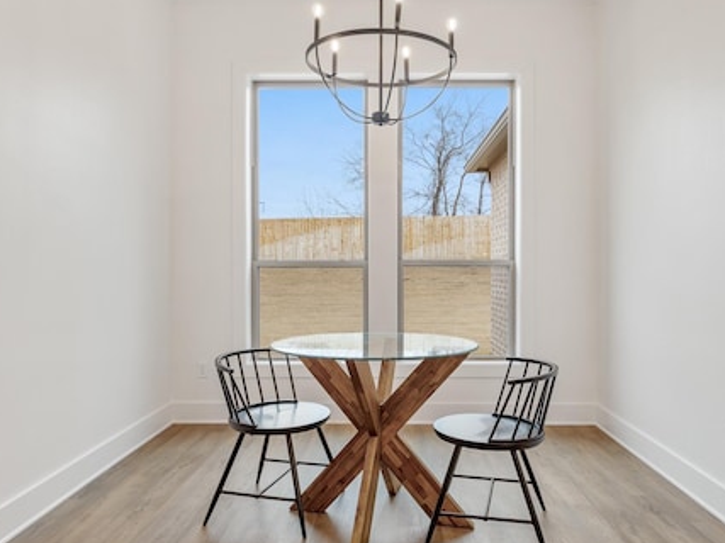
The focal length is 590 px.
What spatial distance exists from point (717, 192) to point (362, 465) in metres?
2.01

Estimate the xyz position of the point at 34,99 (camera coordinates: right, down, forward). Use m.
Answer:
(-1.44, -0.76, 2.67)

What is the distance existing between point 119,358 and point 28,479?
968mm

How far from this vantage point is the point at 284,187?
4551 mm

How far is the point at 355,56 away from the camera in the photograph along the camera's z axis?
4320 mm

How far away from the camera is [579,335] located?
419 cm

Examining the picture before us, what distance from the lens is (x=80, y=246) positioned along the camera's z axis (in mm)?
3045

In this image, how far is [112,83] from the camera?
3415 millimetres

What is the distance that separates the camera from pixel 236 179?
430 cm

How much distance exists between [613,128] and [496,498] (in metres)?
2.53

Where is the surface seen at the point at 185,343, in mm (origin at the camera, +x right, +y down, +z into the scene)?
(-1253, 514, 4267)

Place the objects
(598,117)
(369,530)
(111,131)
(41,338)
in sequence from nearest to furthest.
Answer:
(369,530) → (41,338) → (111,131) → (598,117)

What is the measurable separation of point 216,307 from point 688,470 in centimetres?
307

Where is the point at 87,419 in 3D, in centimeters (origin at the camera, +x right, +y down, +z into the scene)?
(-142, 77, 311)

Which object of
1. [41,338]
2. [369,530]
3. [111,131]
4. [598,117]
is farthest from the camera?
[598,117]

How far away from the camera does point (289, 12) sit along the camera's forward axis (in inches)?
169

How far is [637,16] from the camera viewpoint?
353 centimetres

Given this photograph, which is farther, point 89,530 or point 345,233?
point 345,233

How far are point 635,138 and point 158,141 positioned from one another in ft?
10.1

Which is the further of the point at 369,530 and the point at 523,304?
the point at 523,304

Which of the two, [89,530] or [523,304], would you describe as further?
[523,304]

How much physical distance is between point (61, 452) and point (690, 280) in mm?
3162

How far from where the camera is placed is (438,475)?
10.1ft
